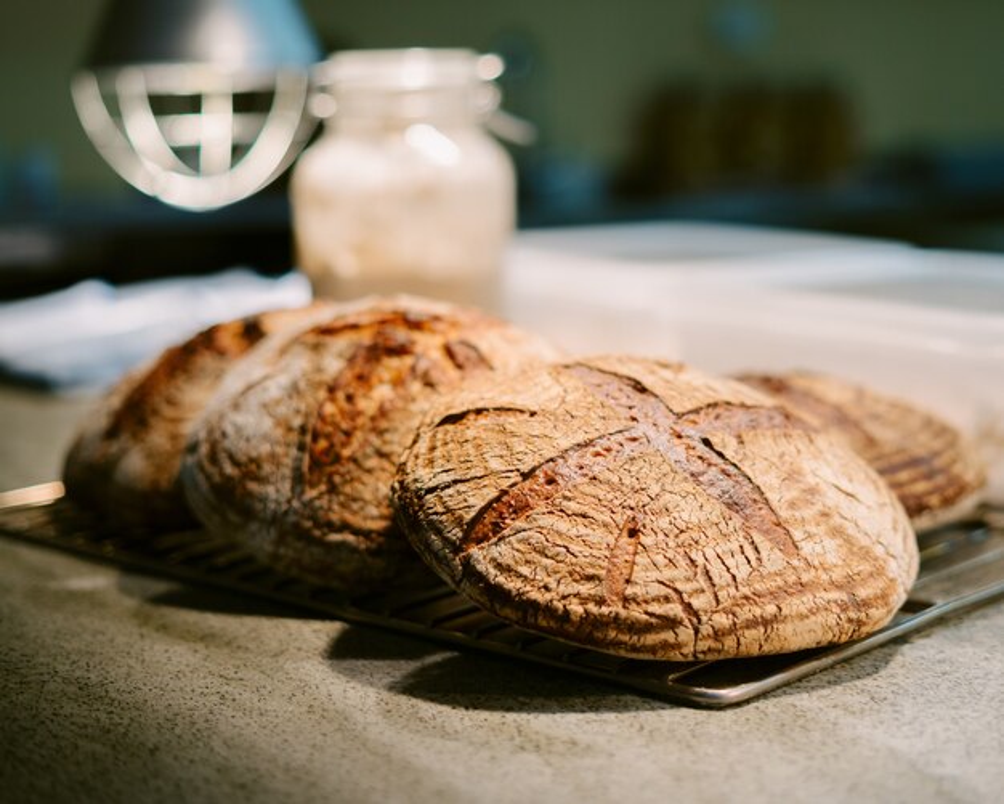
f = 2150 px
Is the glass jar small enough across to fit a 0.6 ft opening?

Yep.

What is the length of the jar lid at its widest or tallest, whichever is longer?

0.4 ft.

What's the physical length of the round bread loaf at (655, 515)?

0.7 ft.

